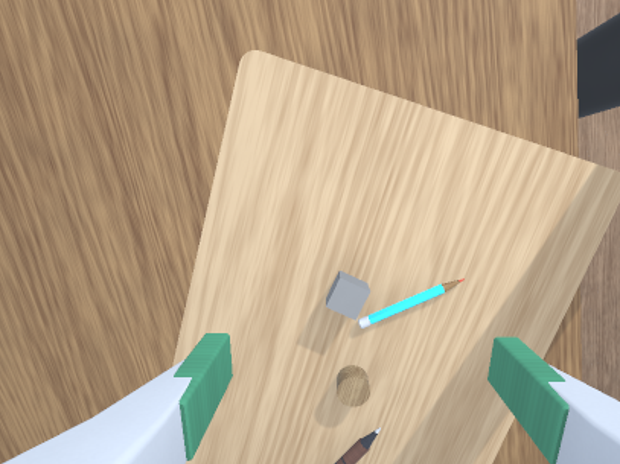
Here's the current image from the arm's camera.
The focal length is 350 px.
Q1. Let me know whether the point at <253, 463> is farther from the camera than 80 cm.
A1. no

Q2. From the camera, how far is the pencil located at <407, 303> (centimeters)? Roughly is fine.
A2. around 30 cm

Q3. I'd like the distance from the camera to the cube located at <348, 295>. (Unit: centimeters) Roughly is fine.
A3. around 29 cm

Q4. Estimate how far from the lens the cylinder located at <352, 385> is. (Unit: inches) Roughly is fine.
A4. around 12 in

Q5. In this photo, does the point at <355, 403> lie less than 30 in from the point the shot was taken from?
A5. yes

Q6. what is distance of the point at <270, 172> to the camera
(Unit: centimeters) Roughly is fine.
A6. around 31 cm

